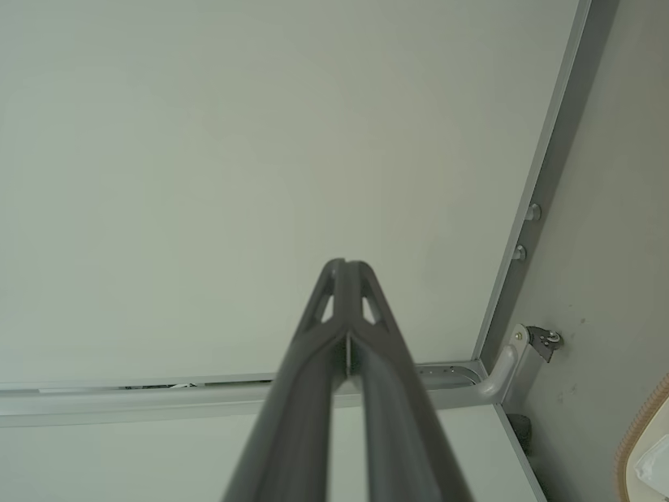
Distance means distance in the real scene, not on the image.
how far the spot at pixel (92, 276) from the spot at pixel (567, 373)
about 92 cm
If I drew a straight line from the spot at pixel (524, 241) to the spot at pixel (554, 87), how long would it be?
about 36 cm
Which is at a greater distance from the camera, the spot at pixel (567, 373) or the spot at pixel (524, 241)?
the spot at pixel (524, 241)
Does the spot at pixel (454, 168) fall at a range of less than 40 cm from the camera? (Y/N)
N
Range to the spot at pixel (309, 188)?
about 71 cm
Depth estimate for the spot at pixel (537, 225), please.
about 84 cm
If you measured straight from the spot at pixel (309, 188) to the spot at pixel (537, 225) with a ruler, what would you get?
about 50 cm
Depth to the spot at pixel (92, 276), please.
about 74 cm
